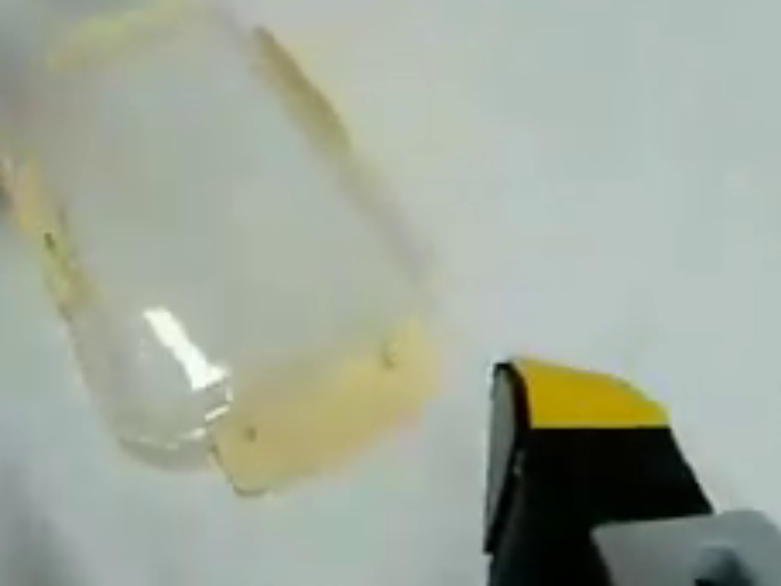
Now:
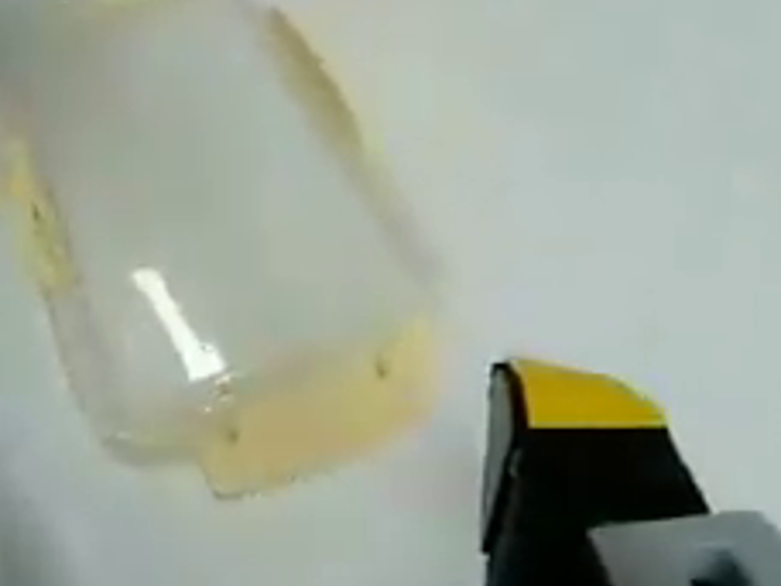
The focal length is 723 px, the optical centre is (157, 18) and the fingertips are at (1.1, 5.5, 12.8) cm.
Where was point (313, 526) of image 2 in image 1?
[329, 516]
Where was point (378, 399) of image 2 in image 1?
[388, 389]
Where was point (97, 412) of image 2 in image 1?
[115, 418]
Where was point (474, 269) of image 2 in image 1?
[468, 267]
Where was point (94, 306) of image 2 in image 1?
[107, 319]
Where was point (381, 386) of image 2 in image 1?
[390, 377]
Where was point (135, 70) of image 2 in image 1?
[133, 101]
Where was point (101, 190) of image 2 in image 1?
[107, 211]
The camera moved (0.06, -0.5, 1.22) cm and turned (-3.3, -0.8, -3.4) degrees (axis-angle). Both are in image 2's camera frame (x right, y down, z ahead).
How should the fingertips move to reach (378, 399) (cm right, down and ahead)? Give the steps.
Same point in image 1: (388, 389)
Lens distortion: significant, but it mostly cancels in the depth
Without the rotation = (388, 389) rotated by (3.3, 0.8, 3.4) degrees = (372, 352)
Shift in y = 352 − 399 = -47 px
Pixels from centre = 352 − 18 = 334 px
Depth = (focal length × move down − pixels from centre × move ahead) / shift = (723 × (-0.5) − 334 × 1.22) / (-47) = (-361.5 − 407.48) / (-47) = -768.98 / (-47) = 16.4 cm
Right of the camera ≈ 5.8 cm
Down from the camera ≈ 10.0 cm
Offset = (right, down, depth) − fingertips = (5.8, 10.0, 16.4) − (1.1, 5.5, 12.8) = (4.7, 4.5, 3.6) cm
Would the fingertips close on that exact spot? no
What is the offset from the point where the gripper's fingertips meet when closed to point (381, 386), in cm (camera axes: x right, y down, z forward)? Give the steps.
Same point in image 1: (390, 377)
Lens distortion: significant, but it mostly cancels in the depth
Without the rotation = (390, 377) rotated by (3.3, 0.8, 3.4) degrees = (375, 341)
Shift in y = 341 − 386 = -45 px
Pixels from centre = 341 − 18 = 323 px
Depth = (focal length × move down − pixels from centre × move ahead) / shift = (723 × (-0.5) − 323 × 1.22) / (-45) = (-361.5 − 394.06) / (-45) = -755.56 / (-45) = 16.8 cm
Right of the camera ≈ 6.0 cm
Down from the camera ≈ 9.8 cm
Offset = (right, down, depth) − fingertips = (6.0, 9.8, 16.8) − (1.1, 5.5, 12.8) = (4.9, 4.3, 4.0) cm
Would the fingertips close on that exact spot? no
